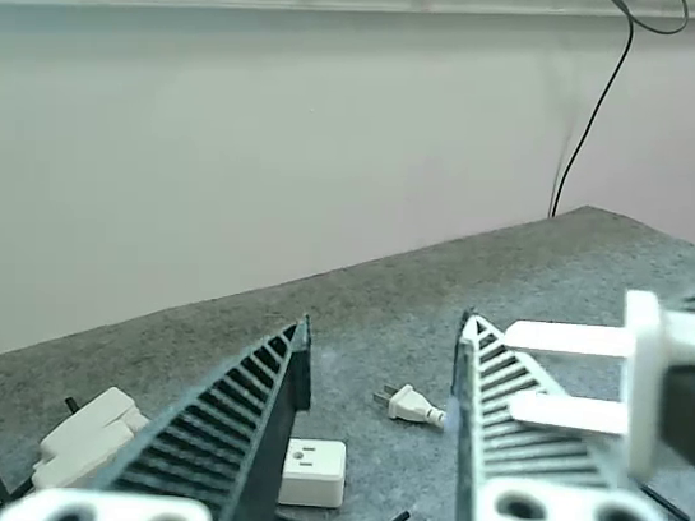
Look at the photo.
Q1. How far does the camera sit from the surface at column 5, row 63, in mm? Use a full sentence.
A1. Relative to the camera, the surface at column 5, row 63 sits at a depth of 389 millimetres.

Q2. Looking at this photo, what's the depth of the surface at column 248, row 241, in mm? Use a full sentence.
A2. The camera sees the surface at column 248, row 241 at a depth of 541 millimetres.

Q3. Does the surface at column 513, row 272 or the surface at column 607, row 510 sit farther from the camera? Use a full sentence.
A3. Of the surface at column 513, row 272 and the surface at column 607, row 510, the one farther from the camera is the surface at column 513, row 272.

